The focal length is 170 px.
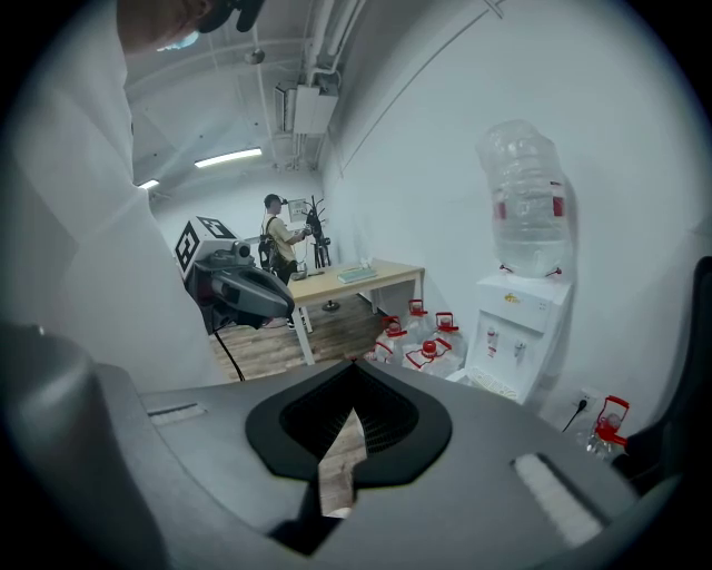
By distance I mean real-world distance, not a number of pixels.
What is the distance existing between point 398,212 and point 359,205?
896mm

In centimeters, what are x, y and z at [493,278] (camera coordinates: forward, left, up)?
(51.0, -49.9, 0.9)

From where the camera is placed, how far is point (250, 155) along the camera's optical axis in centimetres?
229.0

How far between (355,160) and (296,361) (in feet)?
8.032

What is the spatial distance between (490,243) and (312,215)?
2.309m

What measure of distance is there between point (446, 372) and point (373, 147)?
1970mm

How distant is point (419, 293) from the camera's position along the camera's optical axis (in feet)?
4.185

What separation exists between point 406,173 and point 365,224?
0.971 meters

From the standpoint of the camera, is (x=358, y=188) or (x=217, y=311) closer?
(x=217, y=311)

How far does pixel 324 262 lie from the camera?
2535 millimetres

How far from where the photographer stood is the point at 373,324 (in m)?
2.021

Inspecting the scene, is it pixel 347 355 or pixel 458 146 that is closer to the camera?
pixel 458 146

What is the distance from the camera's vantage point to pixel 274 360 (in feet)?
5.124

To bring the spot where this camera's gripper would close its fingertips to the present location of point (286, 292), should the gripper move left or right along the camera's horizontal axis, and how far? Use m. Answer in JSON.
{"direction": "left", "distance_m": 0.087}

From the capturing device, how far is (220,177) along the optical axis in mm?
2949

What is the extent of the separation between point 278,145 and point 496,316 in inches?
154.17

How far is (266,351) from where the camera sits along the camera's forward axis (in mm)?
1725

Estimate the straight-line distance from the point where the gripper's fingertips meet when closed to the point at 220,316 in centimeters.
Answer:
22.1

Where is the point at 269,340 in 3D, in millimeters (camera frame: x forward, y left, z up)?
(1953, 1095, -753)

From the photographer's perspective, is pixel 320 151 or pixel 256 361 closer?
pixel 256 361

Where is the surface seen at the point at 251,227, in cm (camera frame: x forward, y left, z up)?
(348.7, 242.3, 125.6)

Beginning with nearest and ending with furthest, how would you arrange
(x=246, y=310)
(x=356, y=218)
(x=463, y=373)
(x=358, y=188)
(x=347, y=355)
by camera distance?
(x=246, y=310)
(x=463, y=373)
(x=347, y=355)
(x=358, y=188)
(x=356, y=218)

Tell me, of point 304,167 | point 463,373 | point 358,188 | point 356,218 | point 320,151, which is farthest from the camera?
point 304,167

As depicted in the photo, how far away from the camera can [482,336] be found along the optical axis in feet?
1.814

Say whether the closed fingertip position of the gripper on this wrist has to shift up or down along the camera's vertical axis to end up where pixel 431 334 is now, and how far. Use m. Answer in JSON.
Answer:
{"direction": "down", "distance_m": 0.299}

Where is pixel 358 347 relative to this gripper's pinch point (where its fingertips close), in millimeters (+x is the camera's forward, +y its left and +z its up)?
(1519, -40, -618)

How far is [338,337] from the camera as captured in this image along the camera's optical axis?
1.855 m
